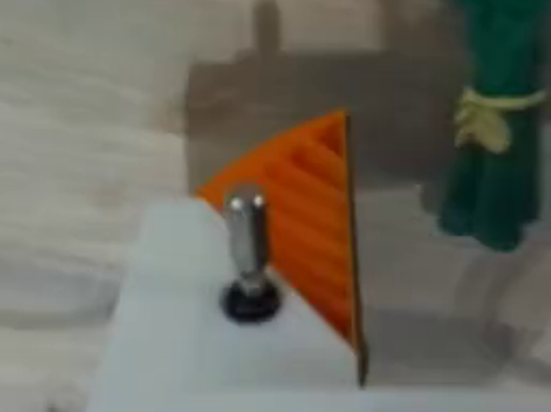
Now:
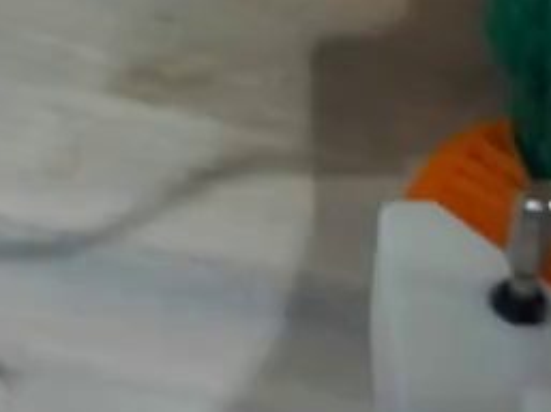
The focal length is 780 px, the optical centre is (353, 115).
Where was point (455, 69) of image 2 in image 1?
[438, 87]
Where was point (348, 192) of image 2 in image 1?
[357, 207]
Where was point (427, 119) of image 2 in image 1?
[419, 133]
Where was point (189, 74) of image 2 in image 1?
[214, 106]
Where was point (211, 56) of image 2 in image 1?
[231, 89]
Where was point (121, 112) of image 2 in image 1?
[158, 144]
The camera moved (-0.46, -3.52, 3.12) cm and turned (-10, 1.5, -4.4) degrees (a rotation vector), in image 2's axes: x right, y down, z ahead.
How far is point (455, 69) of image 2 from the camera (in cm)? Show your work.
Same point in image 1: (438, 87)
Lens distortion: small
Corrected for the turn = (438, 87) rotated by (10, -1.5, 4.4) degrees = (426, -45)
Disparity in y = -45 − 69 = -114 px
Pixels from centre = -45 − 115 = -160 px
Depth = (focal length × move down − pixels from centre × move ahead) ÷ disparity = (780 × (-3.52) − (-160) × 3.12) ÷ (-114) = (-2745.6 − (-499.2)) ÷ (-114) = -2246.4 ÷ (-114) = 19.7 cm
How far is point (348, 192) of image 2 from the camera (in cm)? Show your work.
Same point in image 1: (357, 207)
Lens distortion: small
Corrected for the turn = (357, 207) rotated by (10, -1.5, 4.4) degrees = (335, 70)
Disparity in y = 70 − 192 = -122 px
Pixels from centre = 70 − 115 = -45 px
Depth = (focal length × move down − pixels from centre × move ahead) ÷ disparity = (780 × (-3.52) − (-45) × 3.12) ÷ (-122) = (-2745.6 − (-140.4)) ÷ (-122) = -2605.2 ÷ (-122) = 21.4 cm
